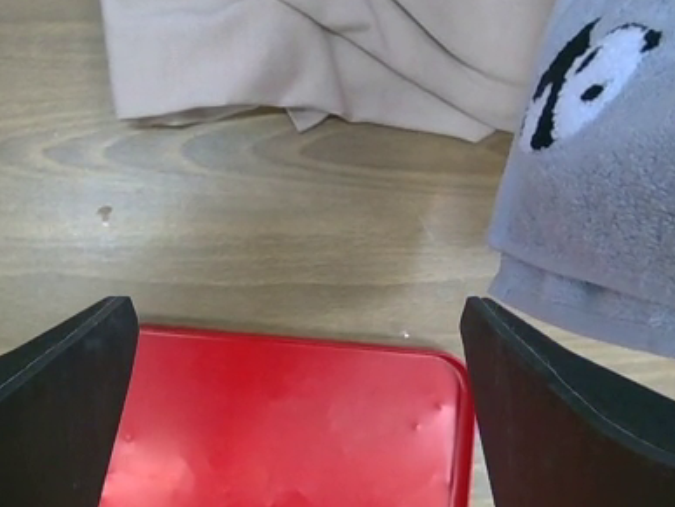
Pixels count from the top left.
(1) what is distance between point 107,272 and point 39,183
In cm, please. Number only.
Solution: 5.1
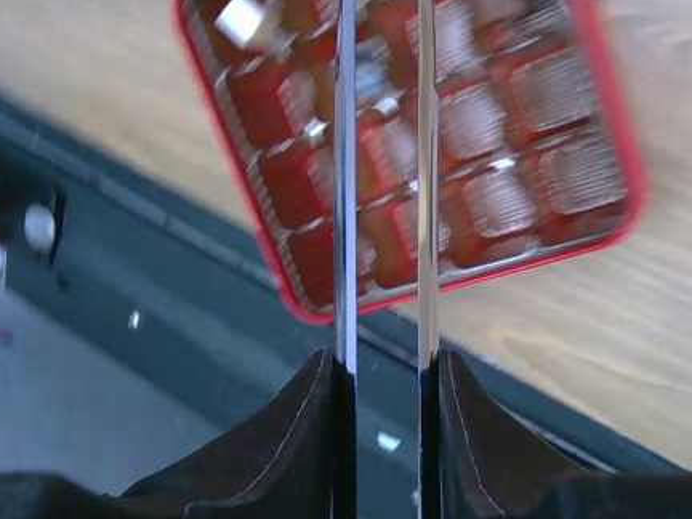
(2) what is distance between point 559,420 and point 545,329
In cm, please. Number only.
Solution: 5.7
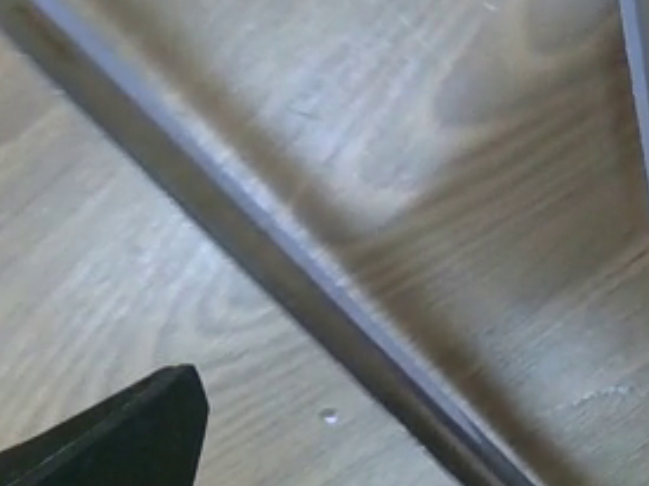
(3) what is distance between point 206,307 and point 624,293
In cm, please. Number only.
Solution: 9.1
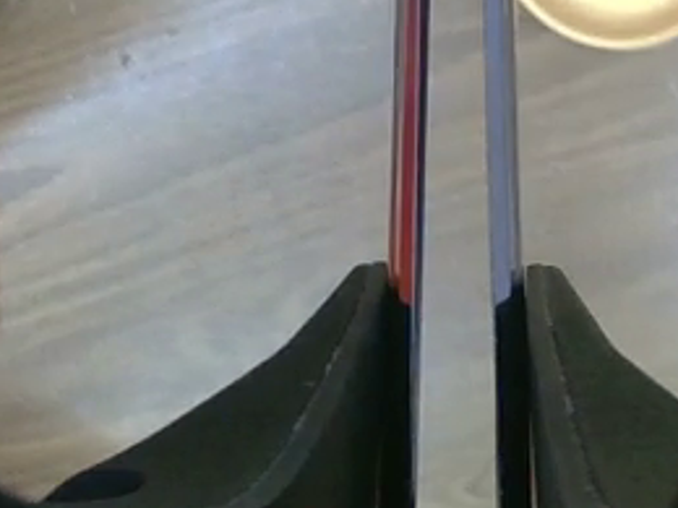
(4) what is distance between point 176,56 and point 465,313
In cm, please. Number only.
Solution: 11.7
